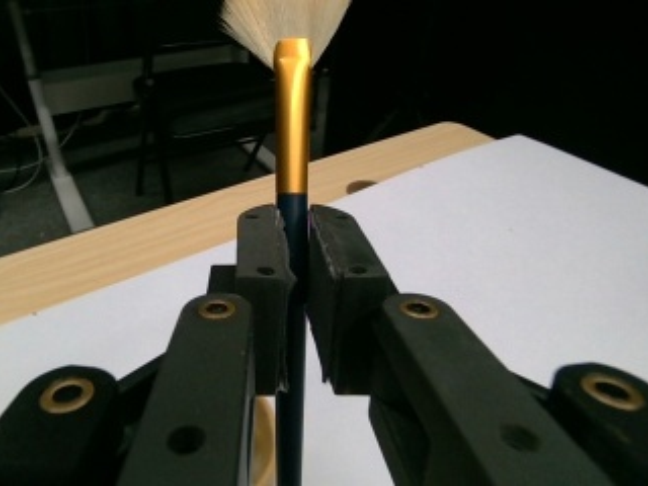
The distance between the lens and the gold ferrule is 91 mm.
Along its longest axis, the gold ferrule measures 32 mm.
